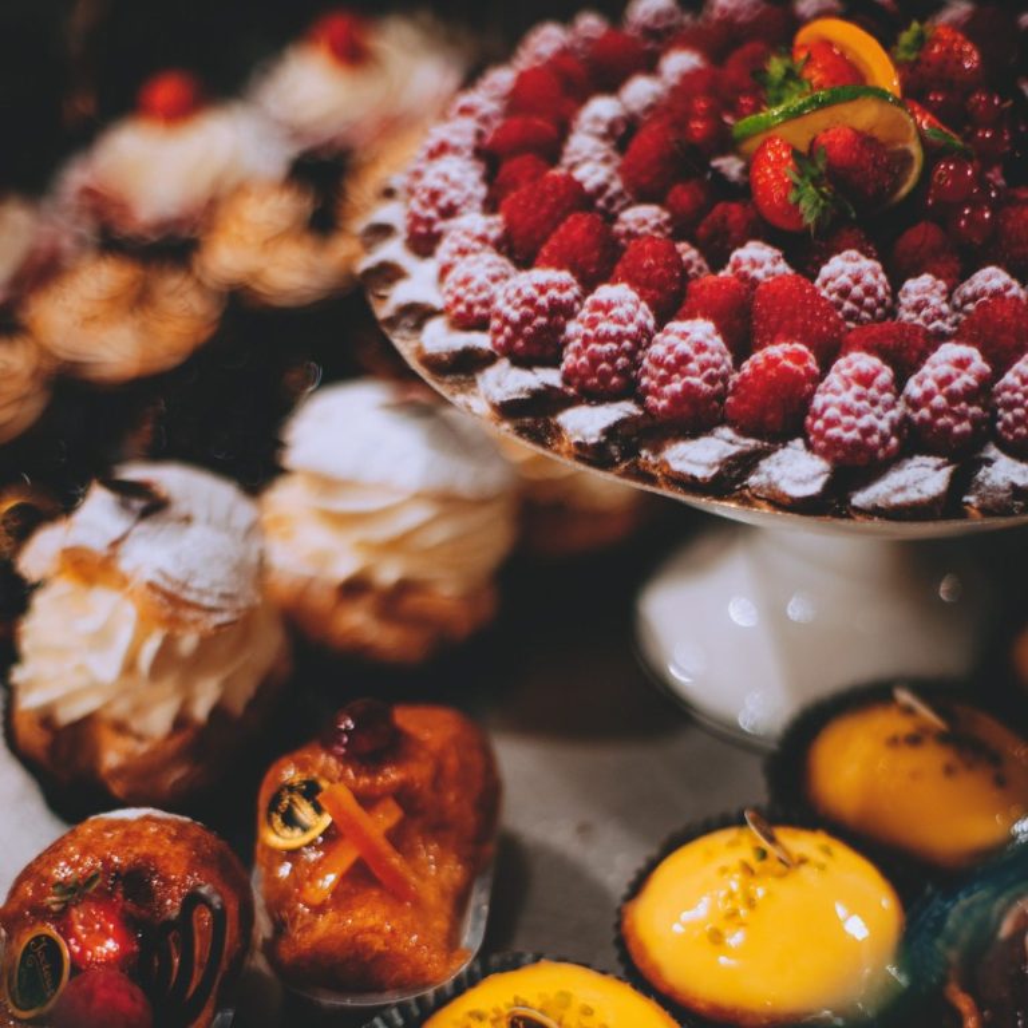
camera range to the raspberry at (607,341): 0.34 m
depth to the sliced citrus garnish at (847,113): 0.36 m
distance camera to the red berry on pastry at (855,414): 0.32 m
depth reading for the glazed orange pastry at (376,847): 0.34 m
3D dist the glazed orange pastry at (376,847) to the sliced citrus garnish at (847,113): 0.19 m
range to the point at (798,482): 0.33 m
